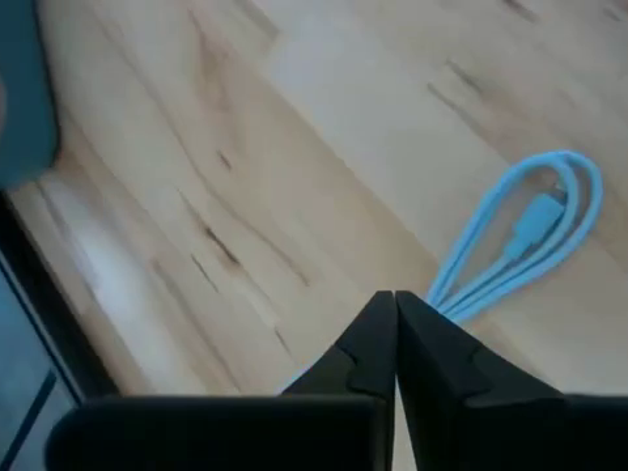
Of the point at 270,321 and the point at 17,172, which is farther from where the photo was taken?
the point at 17,172

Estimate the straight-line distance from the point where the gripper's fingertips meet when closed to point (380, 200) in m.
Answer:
0.073

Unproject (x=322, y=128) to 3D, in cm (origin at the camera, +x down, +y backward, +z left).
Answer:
(-4.6, -18.3, -0.4)

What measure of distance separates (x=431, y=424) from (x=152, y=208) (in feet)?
0.728

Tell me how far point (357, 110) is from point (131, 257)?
17.6 centimetres

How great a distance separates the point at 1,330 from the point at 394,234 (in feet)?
9.879

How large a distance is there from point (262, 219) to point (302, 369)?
0.246 ft

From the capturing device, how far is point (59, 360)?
30.4 centimetres

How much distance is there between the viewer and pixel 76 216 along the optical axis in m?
0.304

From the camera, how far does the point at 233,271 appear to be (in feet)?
0.734

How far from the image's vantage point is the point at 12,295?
327 millimetres

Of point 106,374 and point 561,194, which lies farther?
point 106,374

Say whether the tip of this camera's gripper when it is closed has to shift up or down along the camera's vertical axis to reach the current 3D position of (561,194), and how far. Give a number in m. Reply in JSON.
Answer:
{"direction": "up", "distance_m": 0.034}

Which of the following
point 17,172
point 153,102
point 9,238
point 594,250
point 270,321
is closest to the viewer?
point 594,250

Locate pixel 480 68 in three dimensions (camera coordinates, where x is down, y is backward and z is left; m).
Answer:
(-0.058, -0.143, -0.058)

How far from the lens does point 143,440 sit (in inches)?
1.47

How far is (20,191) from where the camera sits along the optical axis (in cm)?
34.4

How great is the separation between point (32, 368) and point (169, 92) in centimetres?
271.7

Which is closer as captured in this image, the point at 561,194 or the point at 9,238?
the point at 561,194

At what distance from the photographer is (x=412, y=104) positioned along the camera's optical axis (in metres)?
0.159

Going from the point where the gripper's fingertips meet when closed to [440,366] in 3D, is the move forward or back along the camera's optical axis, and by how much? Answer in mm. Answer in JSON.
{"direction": "back", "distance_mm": 43}

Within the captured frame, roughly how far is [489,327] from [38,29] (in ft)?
1.076

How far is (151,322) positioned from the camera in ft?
0.885

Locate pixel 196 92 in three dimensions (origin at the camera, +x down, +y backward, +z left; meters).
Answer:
(-0.073, -0.224, 0.059)

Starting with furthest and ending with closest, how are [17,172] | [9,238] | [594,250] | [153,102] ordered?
[9,238]
[17,172]
[153,102]
[594,250]

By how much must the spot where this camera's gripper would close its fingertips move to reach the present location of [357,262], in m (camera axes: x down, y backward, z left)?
(-0.009, -0.073, 0.002)

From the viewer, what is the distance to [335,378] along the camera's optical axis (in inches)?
2.45
